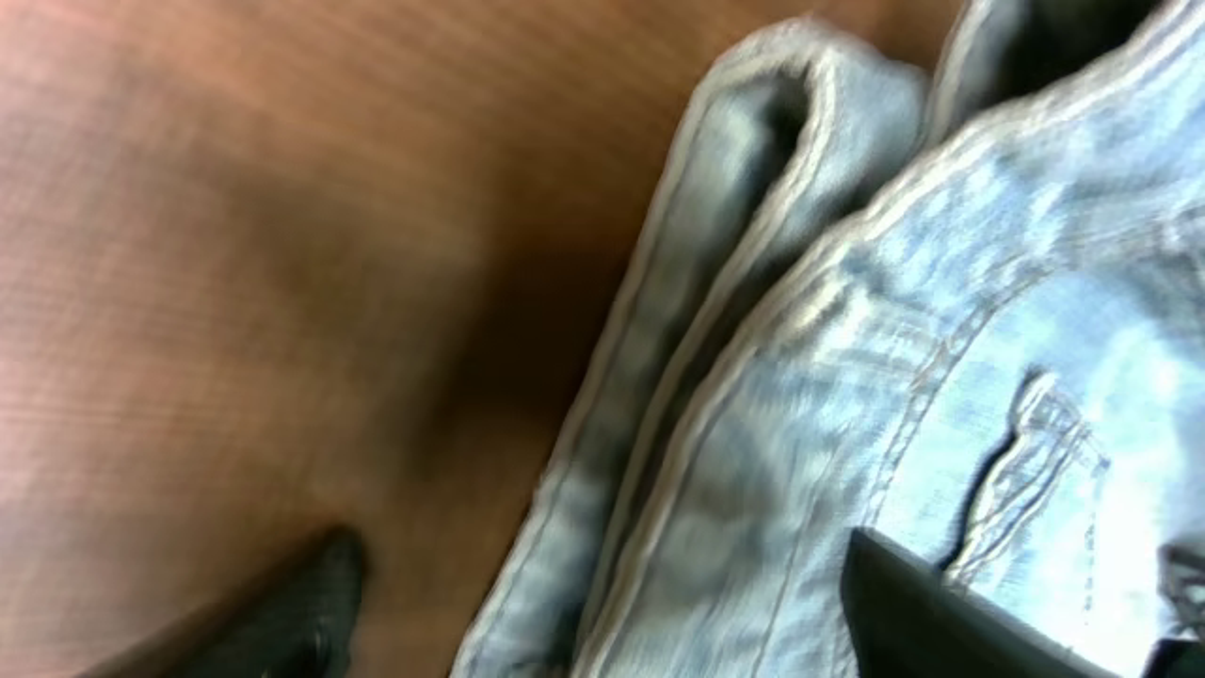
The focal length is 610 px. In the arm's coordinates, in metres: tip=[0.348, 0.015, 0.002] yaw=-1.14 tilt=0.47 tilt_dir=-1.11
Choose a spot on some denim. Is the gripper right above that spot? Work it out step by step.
Denim: pixel (784, 115)
Spot straight below the gripper: (551, 487)
Gap right in the image ≈ 0.036 m
Gap up in the image ≈ 0.062 m
Image right, in the arm's axes = (cos(yaw), sin(yaw)) = (cos(-1.14), sin(-1.14)) = (0.418, -0.909)
Image up, in the arm's axes = (-sin(yaw), cos(yaw)) = (0.909, 0.418)
Move = gap right × image right + gap up × image up = 0.036 × (0.418, -0.909) + 0.062 × (0.909, 0.418) = (0.071, -0.007) m
Goal = tip + move = (0.348, 0.015) + (0.071, -0.007) = (0.419, 0.008) m
Distance to move = √(0.071² + (-0.007)²) = 0.071 m
Lined up (within 0.02 m)? 0.071 ≥ 0.02, so no
